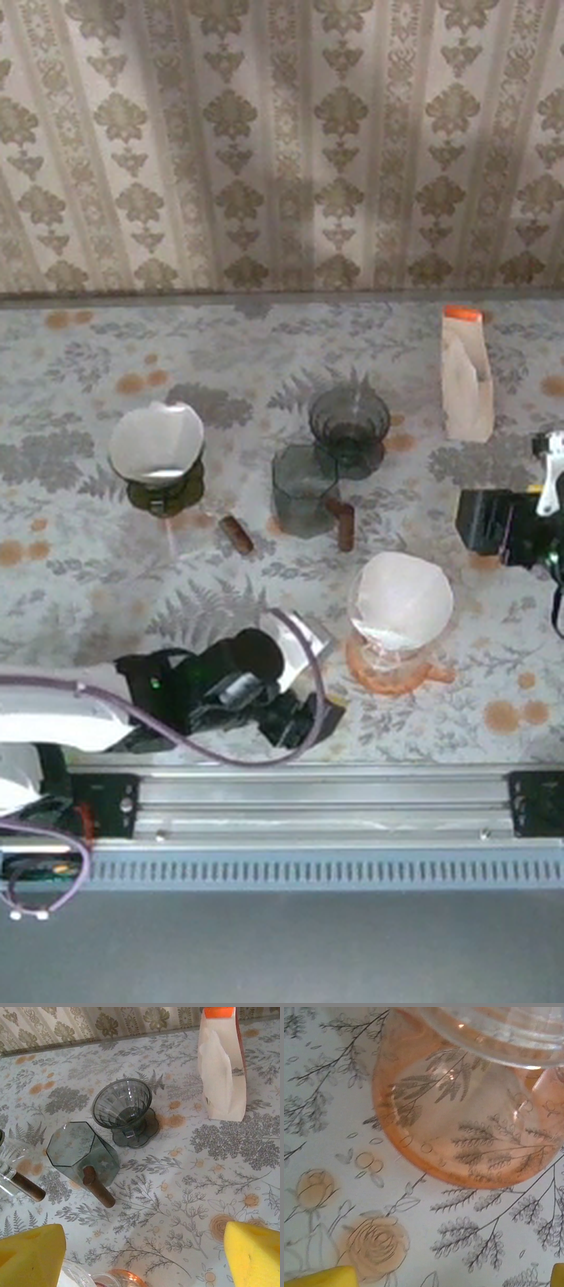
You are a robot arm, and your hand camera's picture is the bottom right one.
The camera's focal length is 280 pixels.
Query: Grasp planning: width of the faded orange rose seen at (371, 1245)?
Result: 26 millimeters
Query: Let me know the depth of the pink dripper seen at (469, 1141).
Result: 151 millimeters
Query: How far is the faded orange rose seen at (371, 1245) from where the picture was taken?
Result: 123 millimeters
